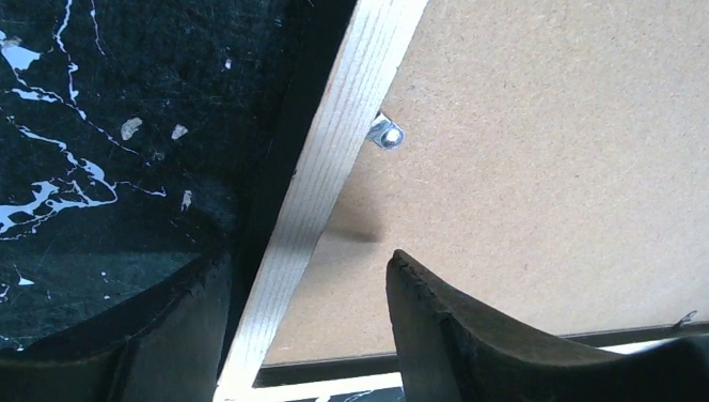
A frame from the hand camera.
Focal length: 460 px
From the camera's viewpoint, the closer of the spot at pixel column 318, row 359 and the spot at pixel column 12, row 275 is the spot at pixel column 12, row 275.
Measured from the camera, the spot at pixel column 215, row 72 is 10.8 cm away.
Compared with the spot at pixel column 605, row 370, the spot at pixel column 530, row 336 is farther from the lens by 3.7 cm.
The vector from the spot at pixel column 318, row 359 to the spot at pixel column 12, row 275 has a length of 12.3 cm.
